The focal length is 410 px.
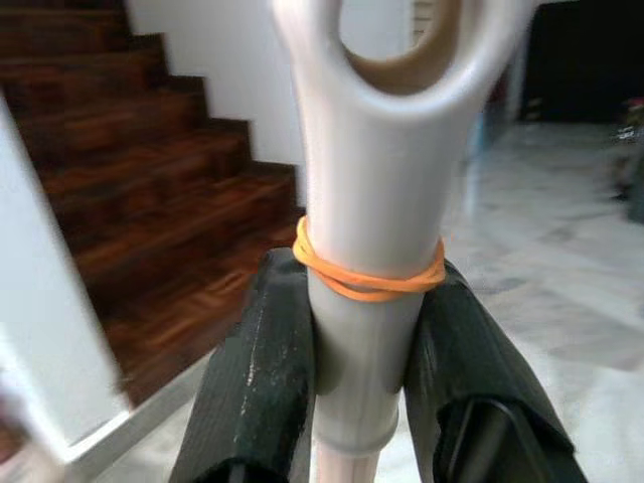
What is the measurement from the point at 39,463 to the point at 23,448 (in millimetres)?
80

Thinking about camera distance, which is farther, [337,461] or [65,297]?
[65,297]

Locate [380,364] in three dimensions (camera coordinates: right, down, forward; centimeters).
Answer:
(1.0, 2.3, 7.4)

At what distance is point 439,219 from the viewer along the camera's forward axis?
65 millimetres

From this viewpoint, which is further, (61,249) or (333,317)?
(61,249)

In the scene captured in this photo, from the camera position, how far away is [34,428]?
3.172 feet

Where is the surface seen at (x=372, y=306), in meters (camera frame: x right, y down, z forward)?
(0.008, 0.010, 0.065)

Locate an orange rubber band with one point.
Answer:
(368,280)

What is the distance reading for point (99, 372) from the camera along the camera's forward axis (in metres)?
0.89

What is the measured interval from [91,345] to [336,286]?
96.4cm

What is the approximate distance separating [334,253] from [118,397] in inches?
41.56

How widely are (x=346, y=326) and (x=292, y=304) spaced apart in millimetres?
11

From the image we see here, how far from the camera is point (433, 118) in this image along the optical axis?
0.07m

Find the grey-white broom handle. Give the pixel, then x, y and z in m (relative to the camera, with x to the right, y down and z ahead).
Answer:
(370, 252), at (0.007, 0.002, 0.060)

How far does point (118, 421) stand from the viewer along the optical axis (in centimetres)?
93.7

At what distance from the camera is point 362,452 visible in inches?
3.93

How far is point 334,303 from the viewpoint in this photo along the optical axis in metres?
0.07

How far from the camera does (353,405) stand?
0.08 m

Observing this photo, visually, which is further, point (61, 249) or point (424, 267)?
point (61, 249)
